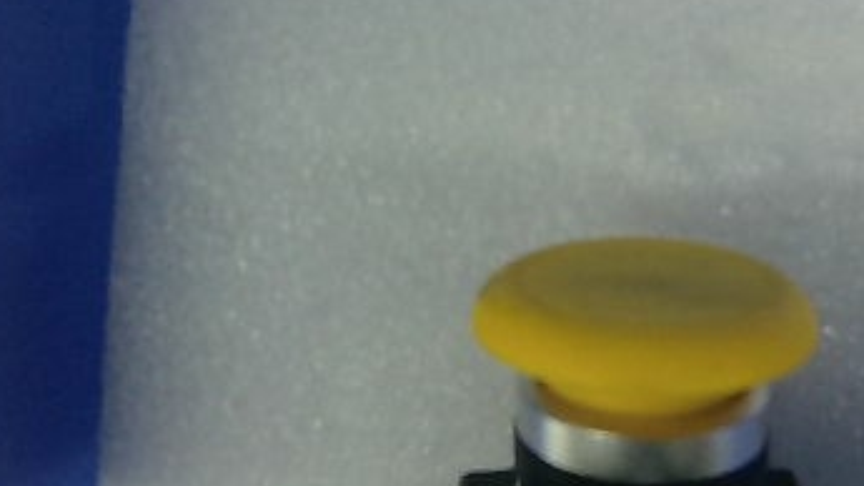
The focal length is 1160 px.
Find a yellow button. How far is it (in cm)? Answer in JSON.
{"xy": [637, 326], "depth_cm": 14.7}
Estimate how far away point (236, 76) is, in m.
0.185
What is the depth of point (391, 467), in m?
0.193
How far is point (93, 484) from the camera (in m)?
0.192
